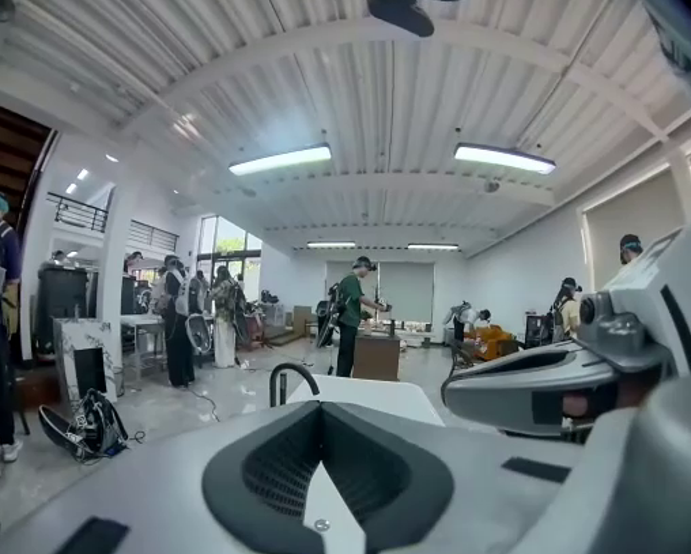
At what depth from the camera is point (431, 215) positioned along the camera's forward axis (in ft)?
13.54

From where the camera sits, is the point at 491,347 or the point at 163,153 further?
the point at 491,347

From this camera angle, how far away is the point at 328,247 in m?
5.29

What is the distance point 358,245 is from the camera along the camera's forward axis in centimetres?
528.7

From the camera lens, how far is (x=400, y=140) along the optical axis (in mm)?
2210

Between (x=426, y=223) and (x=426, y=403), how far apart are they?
13.947ft

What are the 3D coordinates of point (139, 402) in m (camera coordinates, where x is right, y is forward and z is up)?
(-2.029, 1.204, -1.208)

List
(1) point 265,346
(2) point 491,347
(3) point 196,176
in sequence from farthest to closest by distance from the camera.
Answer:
(1) point 265,346 → (2) point 491,347 → (3) point 196,176

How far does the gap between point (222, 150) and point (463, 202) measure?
3.86 meters

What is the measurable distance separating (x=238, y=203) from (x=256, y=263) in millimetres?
1922

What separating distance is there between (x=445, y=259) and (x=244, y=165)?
5.12 meters

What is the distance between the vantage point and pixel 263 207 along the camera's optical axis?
383.6cm

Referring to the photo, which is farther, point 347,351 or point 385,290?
point 385,290

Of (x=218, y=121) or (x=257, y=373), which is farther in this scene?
(x=257, y=373)

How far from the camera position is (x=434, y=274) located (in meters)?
5.37

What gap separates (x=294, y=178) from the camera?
3.00m

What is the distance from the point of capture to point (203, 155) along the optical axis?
2197mm

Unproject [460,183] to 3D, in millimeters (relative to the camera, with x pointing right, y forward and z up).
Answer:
(1675, 2755, 1376)

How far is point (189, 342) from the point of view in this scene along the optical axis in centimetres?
193.9

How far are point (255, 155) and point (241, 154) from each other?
0.595 ft

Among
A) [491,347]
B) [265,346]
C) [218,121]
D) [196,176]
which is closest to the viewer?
[218,121]

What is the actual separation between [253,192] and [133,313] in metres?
2.41

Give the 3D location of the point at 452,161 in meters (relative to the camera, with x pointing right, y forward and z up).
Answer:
(1.411, 2.448, 1.524)
